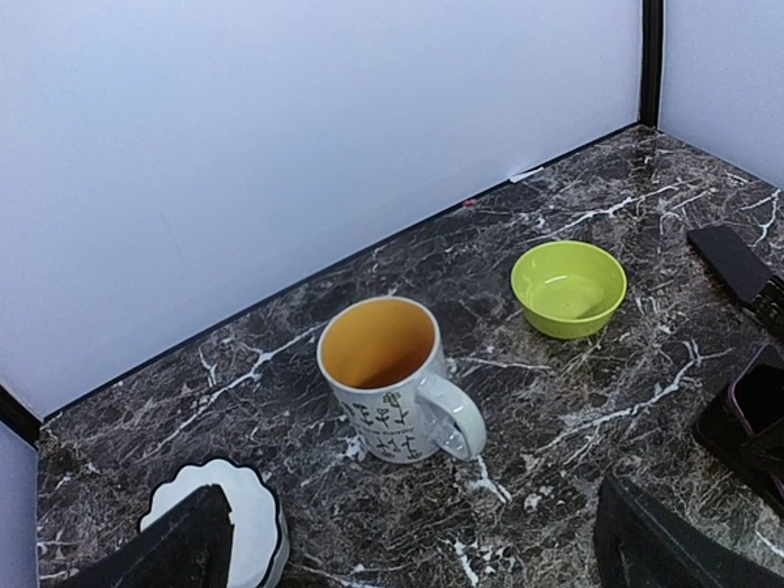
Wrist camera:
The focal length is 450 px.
> If air were blown at the small white dish at (259, 542) from the photo's middle outward, which way would the small white dish at (259, 542) be pushed, left or right?
Left.
> Gust hitting the phone at (758, 401) on its outward-facing side: would it move left or right in the photo?
Left.
> The green bowl at (569, 284) would linger in the frame longest under a pan in which direction, left or right?
Right.
